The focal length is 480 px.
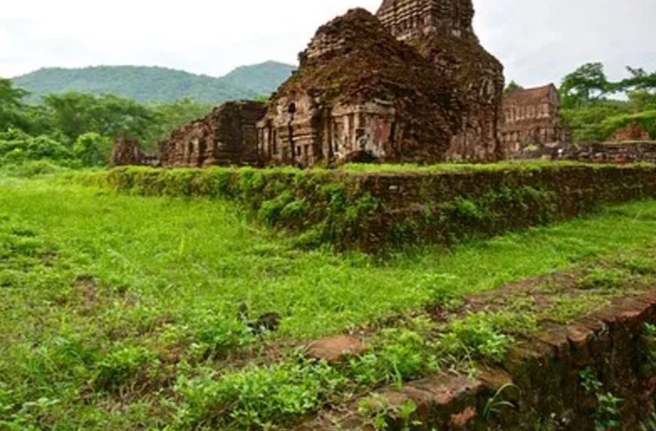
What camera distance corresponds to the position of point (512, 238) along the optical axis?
641cm

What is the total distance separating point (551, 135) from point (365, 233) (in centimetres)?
3011

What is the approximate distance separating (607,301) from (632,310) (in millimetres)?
185

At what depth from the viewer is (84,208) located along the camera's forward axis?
800 centimetres

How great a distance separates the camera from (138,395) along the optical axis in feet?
7.01

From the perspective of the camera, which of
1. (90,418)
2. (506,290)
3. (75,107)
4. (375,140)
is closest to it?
(90,418)

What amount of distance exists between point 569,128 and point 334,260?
4319 cm

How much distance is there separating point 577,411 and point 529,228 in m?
5.01

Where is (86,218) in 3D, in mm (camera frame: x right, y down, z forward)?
(-3440, 27, 7005)

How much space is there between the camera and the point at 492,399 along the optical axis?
2.17m

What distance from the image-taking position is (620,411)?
2942 mm

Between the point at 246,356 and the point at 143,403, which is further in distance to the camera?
the point at 246,356

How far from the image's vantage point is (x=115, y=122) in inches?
1625

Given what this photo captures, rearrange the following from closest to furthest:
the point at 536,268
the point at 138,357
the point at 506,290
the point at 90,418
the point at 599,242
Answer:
the point at 90,418, the point at 138,357, the point at 506,290, the point at 536,268, the point at 599,242

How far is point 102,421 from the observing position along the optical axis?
1.91 meters

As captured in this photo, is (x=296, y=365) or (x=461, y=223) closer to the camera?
(x=296, y=365)

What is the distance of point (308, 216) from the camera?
5864 mm

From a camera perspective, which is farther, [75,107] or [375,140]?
[75,107]

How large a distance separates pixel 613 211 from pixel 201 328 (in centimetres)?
951

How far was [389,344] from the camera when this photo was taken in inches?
94.9

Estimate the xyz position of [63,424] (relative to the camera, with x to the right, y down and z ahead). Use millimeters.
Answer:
(-979, 775, 1875)

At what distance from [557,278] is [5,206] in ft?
26.6

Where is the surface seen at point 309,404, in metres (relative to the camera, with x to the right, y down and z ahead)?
(-0.07, 0.73, 1.90)
